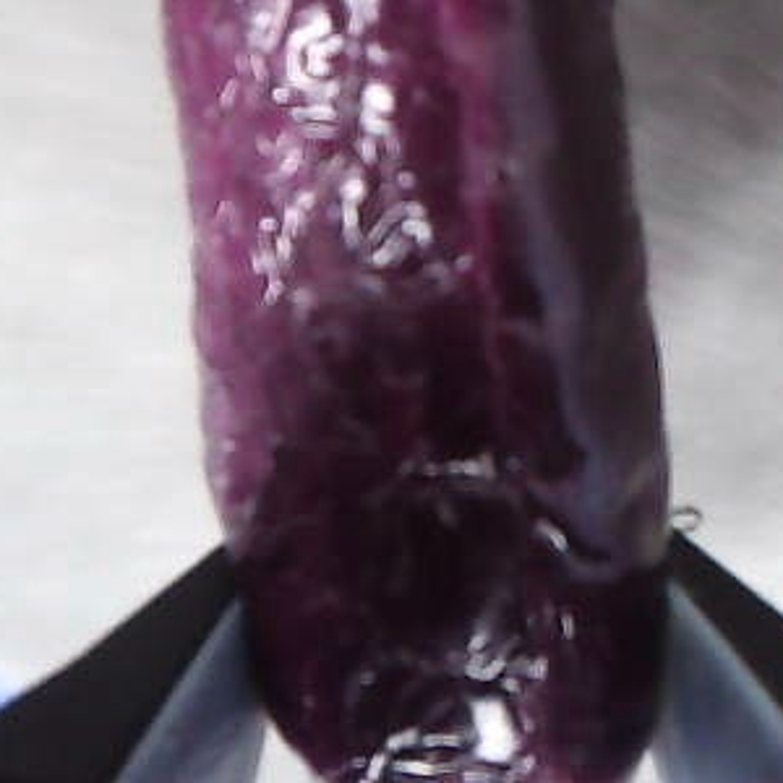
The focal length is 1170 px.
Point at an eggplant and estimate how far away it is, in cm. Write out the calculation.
Position in the image: (434, 418)
Edges: (196, 296), (643, 253)
Apparent span = √((643 − 196)² + (296 − 253)²) = 449 px
Physical span ≈ 3.8 cm
Depth = focal length × physical span / apparent span = 1170 × 3.8 / 449 = 9.9 cm
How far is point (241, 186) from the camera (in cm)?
9.4
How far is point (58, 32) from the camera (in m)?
0.158
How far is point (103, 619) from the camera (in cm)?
19.4
